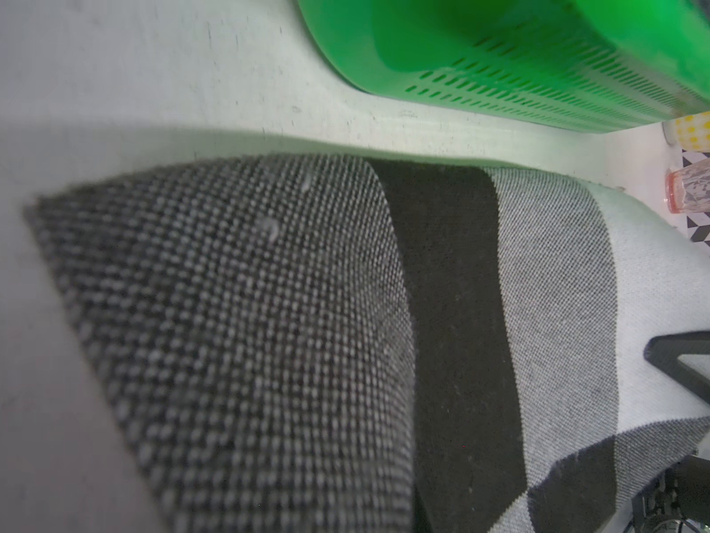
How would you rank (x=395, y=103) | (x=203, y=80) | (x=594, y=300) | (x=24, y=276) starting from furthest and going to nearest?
(x=594, y=300) > (x=395, y=103) > (x=203, y=80) > (x=24, y=276)

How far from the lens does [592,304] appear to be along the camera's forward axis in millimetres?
181

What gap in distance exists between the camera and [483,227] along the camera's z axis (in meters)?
0.142

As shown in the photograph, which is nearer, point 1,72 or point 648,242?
point 1,72

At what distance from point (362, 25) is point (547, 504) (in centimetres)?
23.7

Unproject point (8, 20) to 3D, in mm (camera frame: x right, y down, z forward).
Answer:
(-87, -58, 74)

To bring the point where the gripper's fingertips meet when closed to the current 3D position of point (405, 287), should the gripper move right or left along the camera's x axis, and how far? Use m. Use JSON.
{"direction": "right", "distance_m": 0.022}

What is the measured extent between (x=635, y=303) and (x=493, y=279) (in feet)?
0.396

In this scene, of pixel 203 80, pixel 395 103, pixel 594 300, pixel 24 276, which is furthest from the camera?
pixel 594 300

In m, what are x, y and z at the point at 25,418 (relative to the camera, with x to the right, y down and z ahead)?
(-0.081, 0.035, 0.069)

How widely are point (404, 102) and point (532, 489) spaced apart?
203 millimetres

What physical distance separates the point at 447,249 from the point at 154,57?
0.121m

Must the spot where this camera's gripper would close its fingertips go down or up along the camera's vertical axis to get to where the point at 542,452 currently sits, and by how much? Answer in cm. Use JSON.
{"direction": "down", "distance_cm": 4.3}

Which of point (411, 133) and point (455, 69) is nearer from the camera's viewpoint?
point (455, 69)

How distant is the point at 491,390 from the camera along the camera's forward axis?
14.2cm

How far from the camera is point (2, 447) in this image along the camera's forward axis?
0.067m

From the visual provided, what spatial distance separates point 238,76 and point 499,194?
12.5 cm

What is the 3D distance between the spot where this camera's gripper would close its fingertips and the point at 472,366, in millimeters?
71

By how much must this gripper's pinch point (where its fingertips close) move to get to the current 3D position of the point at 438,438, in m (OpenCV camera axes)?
(0.036, 0.012, 0.025)

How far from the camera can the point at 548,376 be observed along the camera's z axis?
0.167 meters

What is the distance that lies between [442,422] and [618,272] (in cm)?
15.2

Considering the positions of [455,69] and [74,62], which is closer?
[74,62]

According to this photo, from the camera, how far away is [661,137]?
1.441 feet

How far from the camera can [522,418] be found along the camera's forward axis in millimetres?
155

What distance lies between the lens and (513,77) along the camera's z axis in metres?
0.130

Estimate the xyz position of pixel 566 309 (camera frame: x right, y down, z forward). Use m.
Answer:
(0.119, 0.023, 0.172)

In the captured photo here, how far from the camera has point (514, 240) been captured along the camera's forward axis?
6.03 inches
